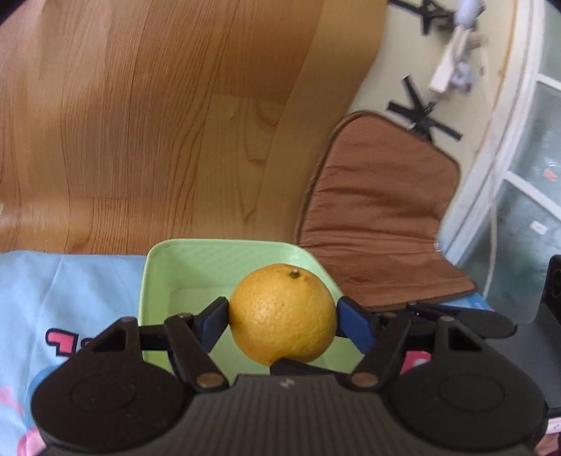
The distance between the camera and the surface at column 74, row 166 comes out to 9 inches.
The surface at column 461, row 300 has a depth from the camera of 15 inches.
The range from the camera to the surface at column 177, row 247 is 9 inches.
Checking the surface at column 219, row 248 against the surface at column 447, row 166, the farther from the camera turns out to be the surface at column 447, row 166.
Looking through the camera, the surface at column 207, row 282 is about 10 inches away.
